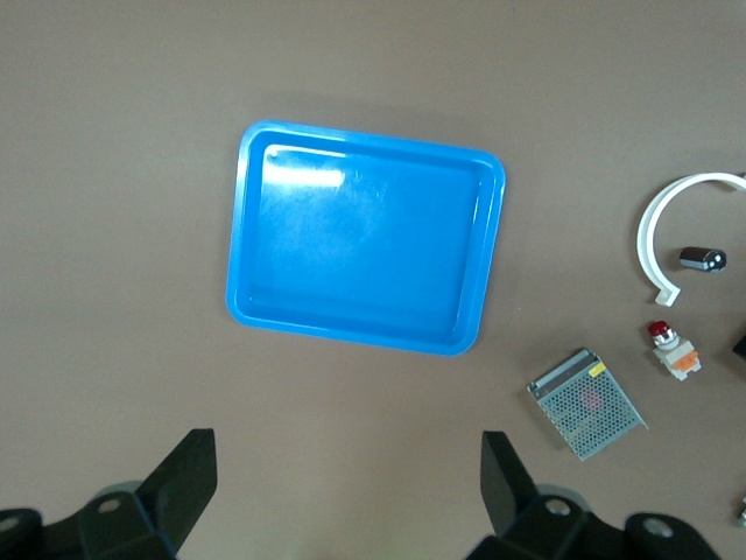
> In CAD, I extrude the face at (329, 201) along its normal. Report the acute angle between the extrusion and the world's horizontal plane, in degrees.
90 degrees.
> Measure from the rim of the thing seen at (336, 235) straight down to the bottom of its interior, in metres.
0.03 m.
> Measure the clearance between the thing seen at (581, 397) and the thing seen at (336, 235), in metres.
0.11 m.
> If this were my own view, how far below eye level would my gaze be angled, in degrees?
81 degrees.
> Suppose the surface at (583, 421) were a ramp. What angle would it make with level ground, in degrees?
7 degrees.
